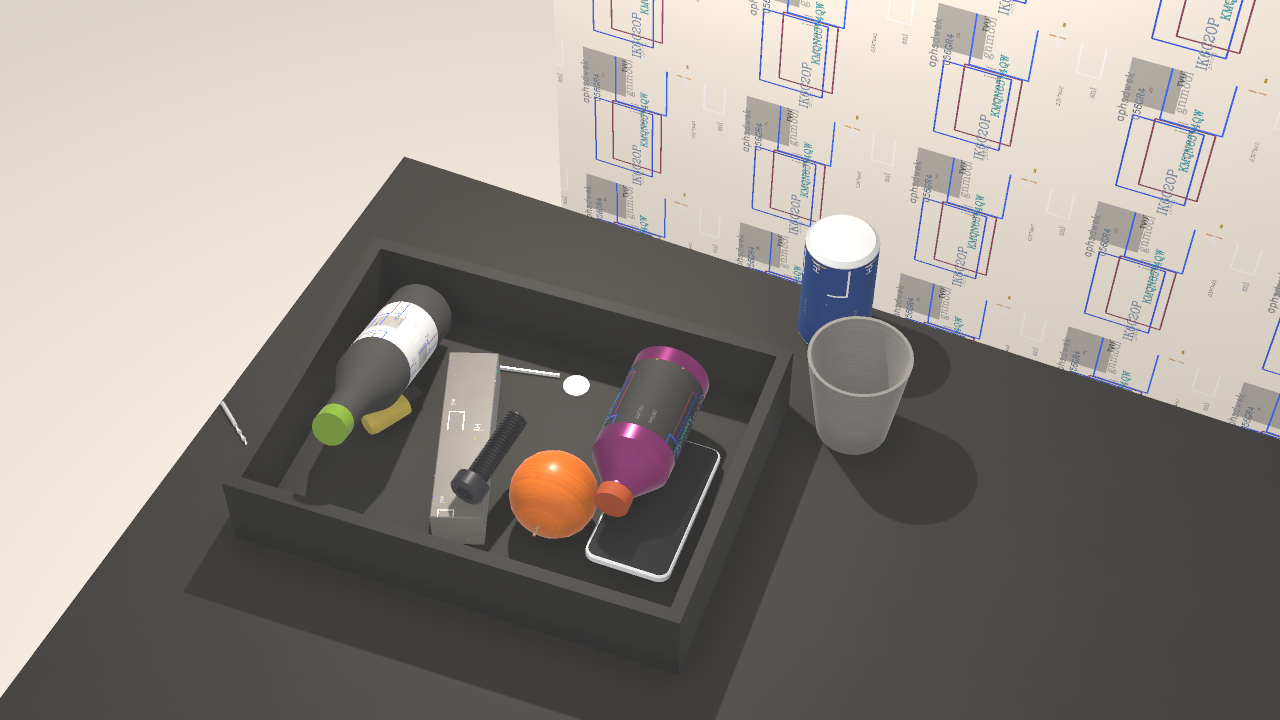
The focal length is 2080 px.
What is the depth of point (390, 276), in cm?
191.7
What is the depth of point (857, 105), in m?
2.272
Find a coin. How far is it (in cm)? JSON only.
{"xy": [576, 386], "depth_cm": 187.7}
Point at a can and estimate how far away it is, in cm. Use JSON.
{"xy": [837, 272], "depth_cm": 182.1}
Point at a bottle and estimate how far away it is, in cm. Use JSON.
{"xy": [647, 426], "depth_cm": 173.5}
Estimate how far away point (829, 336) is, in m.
1.810
